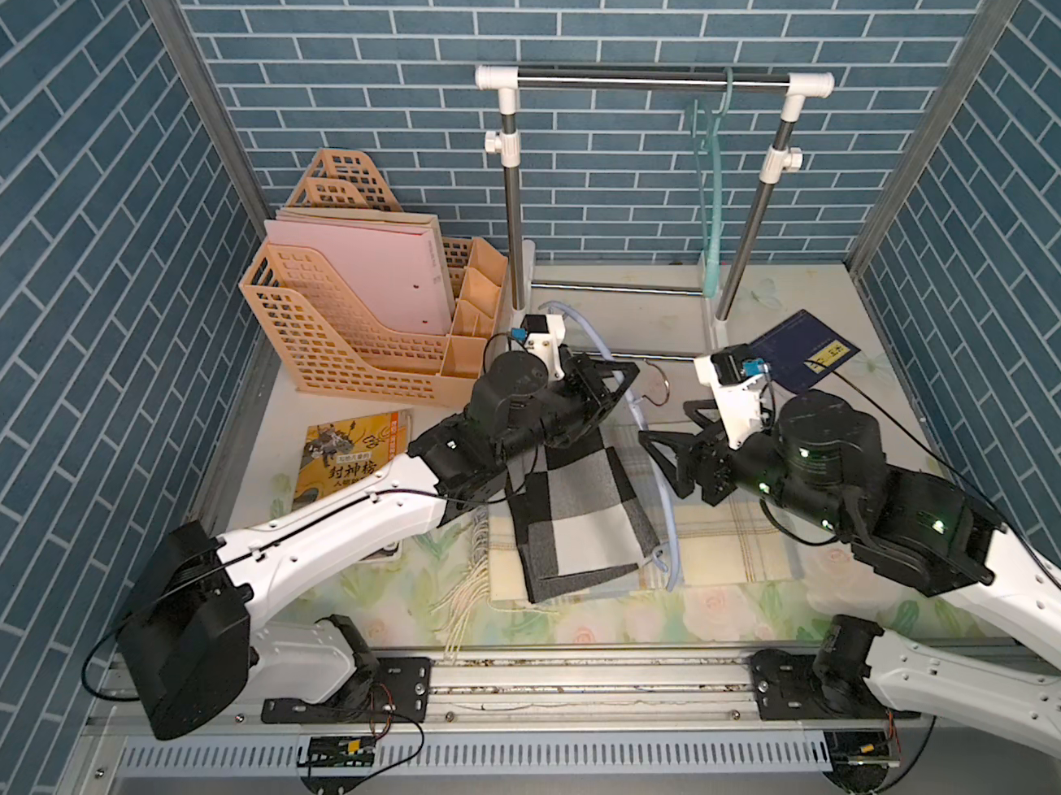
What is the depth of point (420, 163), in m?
1.08
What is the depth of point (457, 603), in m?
0.82
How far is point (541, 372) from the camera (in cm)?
56.7
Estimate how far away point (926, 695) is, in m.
0.58
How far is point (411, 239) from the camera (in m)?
0.85
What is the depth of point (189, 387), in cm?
94.5
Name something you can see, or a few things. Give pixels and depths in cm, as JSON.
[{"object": "pink file folder", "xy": [397, 278], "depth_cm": 92.3}]
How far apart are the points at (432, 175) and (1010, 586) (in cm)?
97.6
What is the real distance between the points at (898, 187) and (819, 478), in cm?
84.1
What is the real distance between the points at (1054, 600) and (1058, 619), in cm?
1.3
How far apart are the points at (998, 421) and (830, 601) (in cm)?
36.9
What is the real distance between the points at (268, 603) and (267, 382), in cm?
71.4
